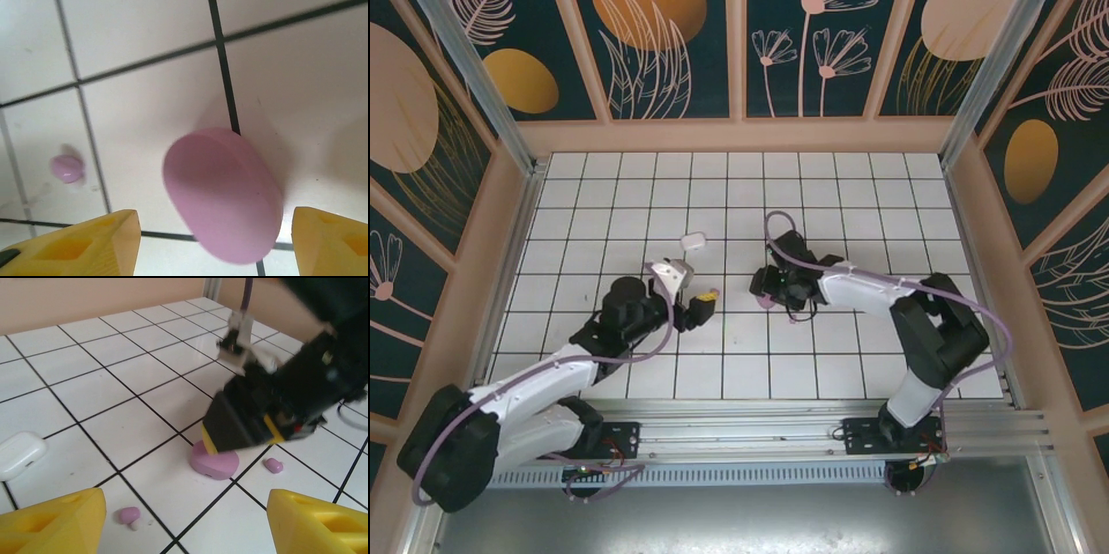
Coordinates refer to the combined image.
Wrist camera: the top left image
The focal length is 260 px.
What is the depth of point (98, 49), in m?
0.150
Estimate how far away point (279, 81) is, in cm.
11.0
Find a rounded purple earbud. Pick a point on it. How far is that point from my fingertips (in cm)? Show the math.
Where the fingertips would meet: pixel (215, 222), depth ≈ 9.3 cm
Rounded purple earbud: pixel (67, 166), depth ≈ 16.8 cm
Ahead = object depth - fingertip depth = 16.8 - 9.3 = 7.5 cm
Right of the fingertips ≈ -9.4 cm
Down from the fingertips ≈ -0.8 cm
Total distance = √(ahead² + right² + down²) = √(7.5² + (-9.4)² + (-0.8)²) = 12.1 cm
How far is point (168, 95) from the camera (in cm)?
13.5
